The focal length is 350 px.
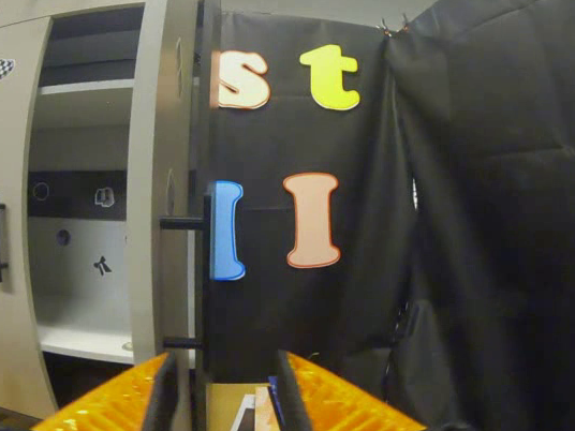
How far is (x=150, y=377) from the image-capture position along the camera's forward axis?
10.9 centimetres

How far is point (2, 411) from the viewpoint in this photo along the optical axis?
0.196 meters

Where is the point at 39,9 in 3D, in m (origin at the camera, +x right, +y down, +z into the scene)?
(-0.213, -0.217, 0.196)

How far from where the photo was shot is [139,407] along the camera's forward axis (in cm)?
8.6

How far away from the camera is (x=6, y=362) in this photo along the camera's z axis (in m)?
0.200

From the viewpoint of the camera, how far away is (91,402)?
83mm

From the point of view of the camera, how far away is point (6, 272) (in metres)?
0.201

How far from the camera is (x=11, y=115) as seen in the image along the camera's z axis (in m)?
0.197

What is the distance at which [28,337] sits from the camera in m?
0.204

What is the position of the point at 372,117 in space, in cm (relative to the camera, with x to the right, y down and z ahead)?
(21.7, -27.0, 80.2)

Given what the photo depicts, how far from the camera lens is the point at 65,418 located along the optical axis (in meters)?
0.069

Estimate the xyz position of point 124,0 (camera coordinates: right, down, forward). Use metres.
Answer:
(-0.125, -0.205, 0.210)
